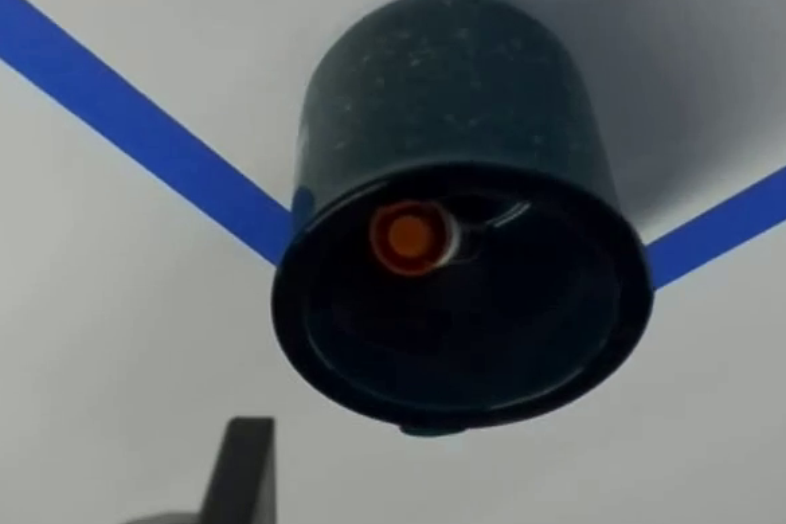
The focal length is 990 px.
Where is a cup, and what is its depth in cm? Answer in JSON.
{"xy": [456, 93], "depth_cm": 26.6}
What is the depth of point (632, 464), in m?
0.489
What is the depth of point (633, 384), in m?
0.444
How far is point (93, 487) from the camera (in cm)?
50.9
